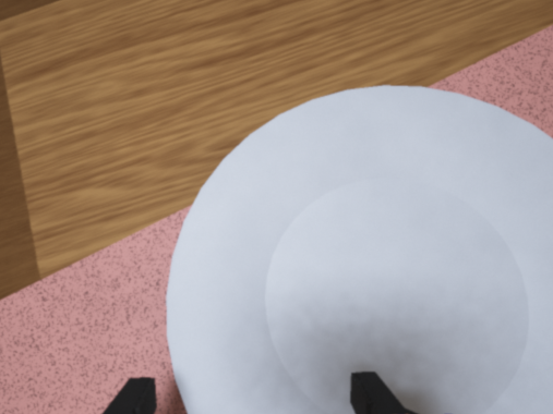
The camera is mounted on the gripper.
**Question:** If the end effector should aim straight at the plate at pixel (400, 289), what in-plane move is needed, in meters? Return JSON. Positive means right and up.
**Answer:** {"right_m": 0.073, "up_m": 0.030}

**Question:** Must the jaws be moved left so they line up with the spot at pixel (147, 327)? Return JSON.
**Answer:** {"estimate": true}

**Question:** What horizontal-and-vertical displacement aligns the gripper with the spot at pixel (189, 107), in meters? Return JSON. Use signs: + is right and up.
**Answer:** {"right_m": -0.038, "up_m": 0.128}

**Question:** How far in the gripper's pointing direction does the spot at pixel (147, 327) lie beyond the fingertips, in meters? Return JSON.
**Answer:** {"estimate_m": 0.047}

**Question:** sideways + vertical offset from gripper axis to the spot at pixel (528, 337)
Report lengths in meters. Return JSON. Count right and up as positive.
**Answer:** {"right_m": 0.129, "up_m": 0.011}

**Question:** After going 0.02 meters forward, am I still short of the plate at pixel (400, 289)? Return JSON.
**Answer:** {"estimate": true}

